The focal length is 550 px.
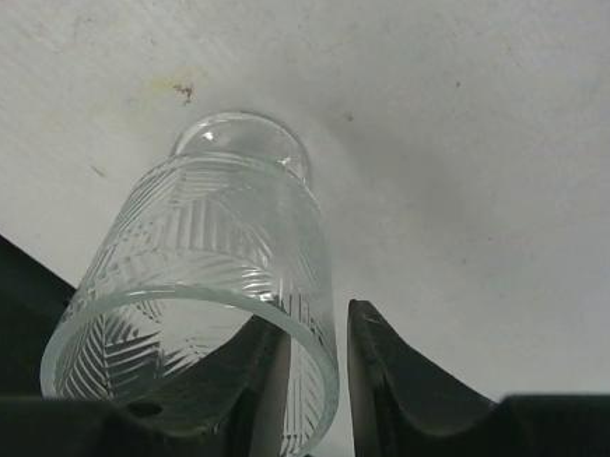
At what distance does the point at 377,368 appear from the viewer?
9.3 centimetres

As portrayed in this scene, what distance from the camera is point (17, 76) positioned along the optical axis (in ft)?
0.658

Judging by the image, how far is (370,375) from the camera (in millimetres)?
91

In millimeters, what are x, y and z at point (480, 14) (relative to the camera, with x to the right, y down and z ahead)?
(60, -73, 186)

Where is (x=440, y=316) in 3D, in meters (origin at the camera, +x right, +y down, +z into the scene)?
(0.065, 0.042, 0.261)

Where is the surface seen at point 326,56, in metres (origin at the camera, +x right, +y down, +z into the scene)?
(0.008, -0.060, 0.195)

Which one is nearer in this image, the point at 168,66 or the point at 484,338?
the point at 168,66

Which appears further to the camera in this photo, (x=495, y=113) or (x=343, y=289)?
(x=343, y=289)

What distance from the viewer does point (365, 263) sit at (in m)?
0.244

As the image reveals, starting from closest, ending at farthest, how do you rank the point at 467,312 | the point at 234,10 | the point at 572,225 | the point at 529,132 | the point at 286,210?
the point at 286,210, the point at 234,10, the point at 529,132, the point at 572,225, the point at 467,312

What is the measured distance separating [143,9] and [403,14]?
87 mm

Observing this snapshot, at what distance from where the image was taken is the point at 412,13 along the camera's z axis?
18.7cm

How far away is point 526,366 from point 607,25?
171 millimetres

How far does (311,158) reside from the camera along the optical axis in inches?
8.54

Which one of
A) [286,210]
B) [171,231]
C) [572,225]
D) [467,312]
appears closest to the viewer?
[171,231]

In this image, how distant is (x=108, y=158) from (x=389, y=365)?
0.162 meters

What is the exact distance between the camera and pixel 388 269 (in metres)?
0.246

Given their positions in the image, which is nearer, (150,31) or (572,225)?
(150,31)

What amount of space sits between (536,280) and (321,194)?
0.110m

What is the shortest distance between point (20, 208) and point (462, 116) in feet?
0.595

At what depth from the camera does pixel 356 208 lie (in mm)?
229

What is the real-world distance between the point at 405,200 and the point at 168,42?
0.355 ft

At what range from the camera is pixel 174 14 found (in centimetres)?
18.8
